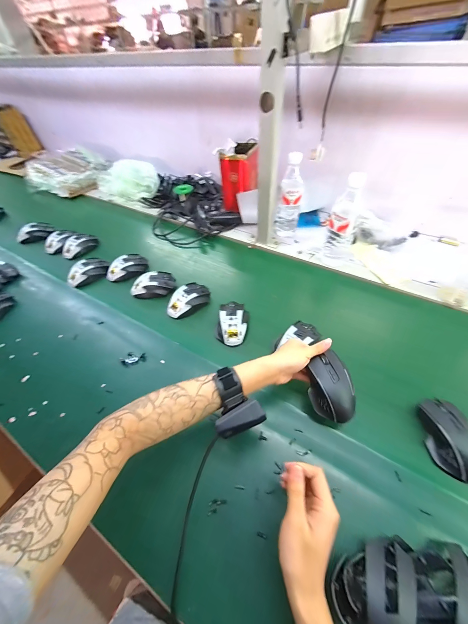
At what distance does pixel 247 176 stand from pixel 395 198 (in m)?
0.479

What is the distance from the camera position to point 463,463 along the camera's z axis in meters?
0.352

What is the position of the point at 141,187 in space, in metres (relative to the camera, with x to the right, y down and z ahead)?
(-0.371, -0.499, 0.967)

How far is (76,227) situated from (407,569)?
1379 mm

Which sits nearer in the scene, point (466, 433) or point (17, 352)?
point (466, 433)

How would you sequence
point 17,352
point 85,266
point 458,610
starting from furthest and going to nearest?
1. point 85,266
2. point 17,352
3. point 458,610

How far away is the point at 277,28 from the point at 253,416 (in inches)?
25.21

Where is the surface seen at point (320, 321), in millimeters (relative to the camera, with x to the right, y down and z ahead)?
(309, 32, 858)

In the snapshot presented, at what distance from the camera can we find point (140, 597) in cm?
39.0

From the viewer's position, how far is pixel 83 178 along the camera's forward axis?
0.979m

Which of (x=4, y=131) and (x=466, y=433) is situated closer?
(x=466, y=433)

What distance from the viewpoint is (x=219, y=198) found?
36.80 inches

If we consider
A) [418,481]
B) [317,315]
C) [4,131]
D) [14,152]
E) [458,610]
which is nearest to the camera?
[458,610]

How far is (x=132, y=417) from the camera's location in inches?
12.27

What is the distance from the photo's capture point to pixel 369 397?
722mm

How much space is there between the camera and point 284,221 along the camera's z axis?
29.96 inches

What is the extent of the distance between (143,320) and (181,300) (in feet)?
0.523

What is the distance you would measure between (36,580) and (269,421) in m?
0.319

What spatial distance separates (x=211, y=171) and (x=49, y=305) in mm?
778

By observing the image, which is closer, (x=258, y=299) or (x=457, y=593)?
(x=457, y=593)

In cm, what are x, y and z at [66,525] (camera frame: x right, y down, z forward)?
(-14.5, 18.5, 20.9)

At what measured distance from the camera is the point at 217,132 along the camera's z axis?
86.8 cm

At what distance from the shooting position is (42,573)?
0.190m
